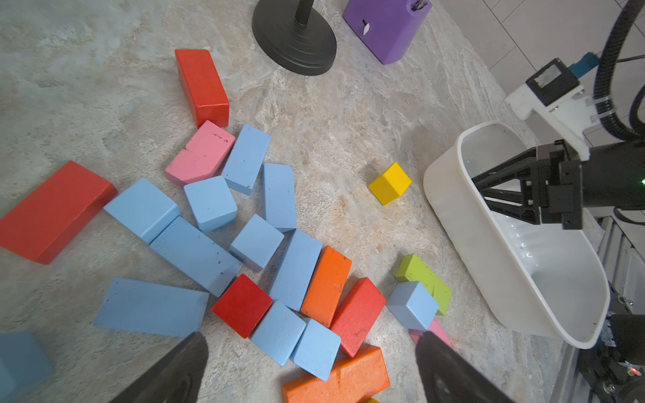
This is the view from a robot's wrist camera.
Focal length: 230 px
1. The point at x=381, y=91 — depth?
32.7 centimetres
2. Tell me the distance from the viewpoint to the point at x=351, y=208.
24.3 centimetres
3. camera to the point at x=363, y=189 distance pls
25.7 centimetres
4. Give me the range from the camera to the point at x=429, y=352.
8.2 centimetres
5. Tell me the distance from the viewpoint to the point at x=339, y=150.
26.2 centimetres
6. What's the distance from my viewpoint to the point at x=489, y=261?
24.4 centimetres
